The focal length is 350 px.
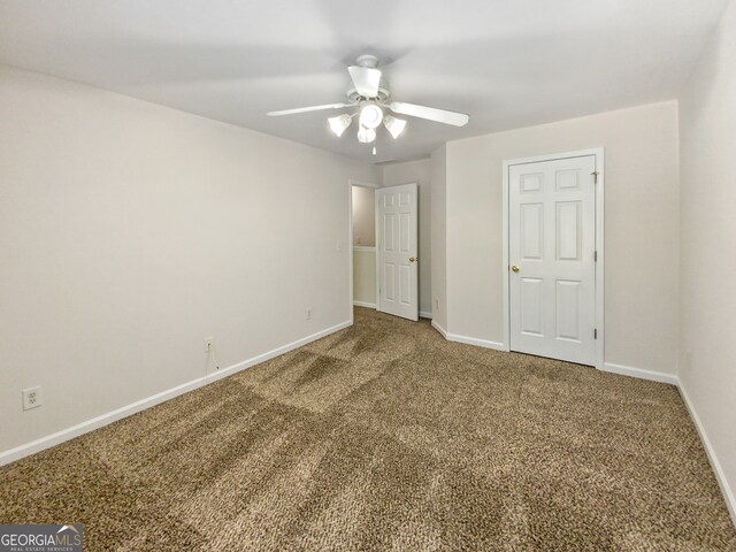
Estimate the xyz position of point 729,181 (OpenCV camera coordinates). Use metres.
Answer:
(1.69, -0.44, 1.61)

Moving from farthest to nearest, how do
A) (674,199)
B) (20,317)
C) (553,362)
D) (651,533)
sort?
(553,362), (674,199), (20,317), (651,533)

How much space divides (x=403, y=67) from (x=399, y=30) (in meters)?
0.38

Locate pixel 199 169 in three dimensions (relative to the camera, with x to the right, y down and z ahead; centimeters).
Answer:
(-141, -89, 289)

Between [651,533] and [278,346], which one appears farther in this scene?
[278,346]

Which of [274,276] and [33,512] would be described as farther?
[274,276]

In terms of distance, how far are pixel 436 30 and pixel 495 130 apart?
197 cm

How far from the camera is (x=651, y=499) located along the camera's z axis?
1633 millimetres

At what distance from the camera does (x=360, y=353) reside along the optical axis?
12.1 ft

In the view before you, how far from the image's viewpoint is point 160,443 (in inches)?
84.7

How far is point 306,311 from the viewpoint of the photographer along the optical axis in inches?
158

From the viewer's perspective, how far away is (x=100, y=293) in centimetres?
235

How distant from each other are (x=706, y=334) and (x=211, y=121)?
3815 mm

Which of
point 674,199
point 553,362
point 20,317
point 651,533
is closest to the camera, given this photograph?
point 651,533

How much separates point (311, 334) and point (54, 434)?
2343 mm

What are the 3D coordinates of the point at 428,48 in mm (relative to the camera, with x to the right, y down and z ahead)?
(328, -1234, 1876)

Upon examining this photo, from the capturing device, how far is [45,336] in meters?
2.13

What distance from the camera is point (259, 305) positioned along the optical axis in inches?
137

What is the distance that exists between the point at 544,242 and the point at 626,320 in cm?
96

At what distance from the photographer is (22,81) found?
1.99 metres

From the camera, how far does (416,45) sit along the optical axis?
1.84m

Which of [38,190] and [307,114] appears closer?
[38,190]

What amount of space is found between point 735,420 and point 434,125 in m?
2.84
